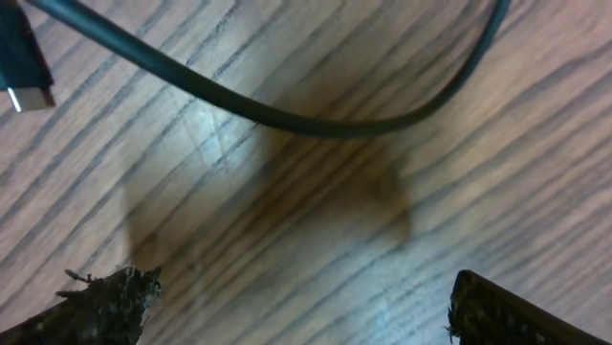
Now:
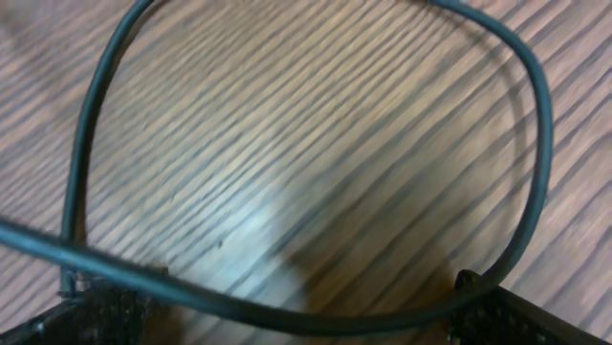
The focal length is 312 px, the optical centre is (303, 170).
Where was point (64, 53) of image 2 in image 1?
out of view
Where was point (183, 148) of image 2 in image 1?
out of view
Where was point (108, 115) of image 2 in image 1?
out of view
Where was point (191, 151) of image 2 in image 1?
out of view
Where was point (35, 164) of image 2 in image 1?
out of view
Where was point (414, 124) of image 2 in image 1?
out of view
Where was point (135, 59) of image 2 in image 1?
out of view
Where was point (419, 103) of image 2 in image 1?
out of view
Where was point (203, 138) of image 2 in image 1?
out of view
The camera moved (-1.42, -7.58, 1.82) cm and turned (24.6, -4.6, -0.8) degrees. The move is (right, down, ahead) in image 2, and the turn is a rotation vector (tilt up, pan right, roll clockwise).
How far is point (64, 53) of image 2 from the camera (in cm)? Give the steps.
Same point in image 1: out of view, so can't triangulate
Depth ≈ 12.0 cm
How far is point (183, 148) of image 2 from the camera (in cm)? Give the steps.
Same point in image 1: out of view, so can't triangulate
Depth ≈ 11.1 cm
